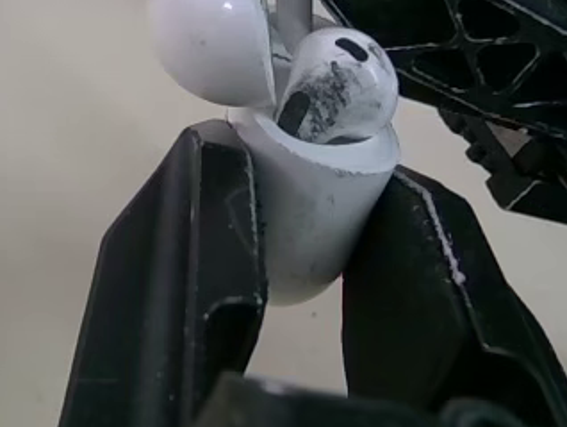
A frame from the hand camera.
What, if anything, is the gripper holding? a white earbud case
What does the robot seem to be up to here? It seems to be handling an open earbud case, perhaps to put in or take out an earbud.
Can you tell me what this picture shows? Black gripper jaws hold an open white earbud case with a smudged white earbud at its opening, against a plain pale background.
Tell me the distance from the viewpoint to the earbud case at pixel (x=314, y=184). Round it. 3 in
What's the straight distance from the surface at (x=380, y=204) over to the surface at (x=209, y=54)? Round it. 1 in
